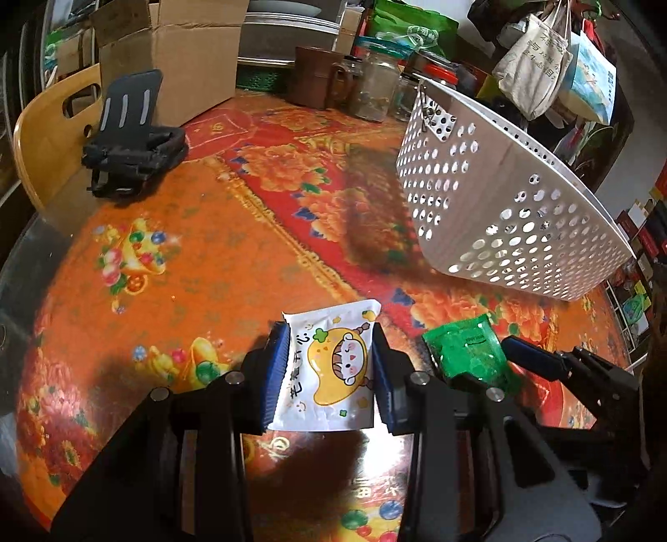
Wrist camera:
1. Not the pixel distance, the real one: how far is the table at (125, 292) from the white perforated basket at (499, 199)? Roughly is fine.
Somewhere around 248 mm.
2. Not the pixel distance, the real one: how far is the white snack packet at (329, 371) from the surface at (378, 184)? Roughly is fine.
Somewhere around 238 mm.
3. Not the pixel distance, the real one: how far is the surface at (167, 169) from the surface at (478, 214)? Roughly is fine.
Somewhere around 281 mm.
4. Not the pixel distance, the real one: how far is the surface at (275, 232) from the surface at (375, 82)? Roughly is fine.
Somewhere around 363 mm.
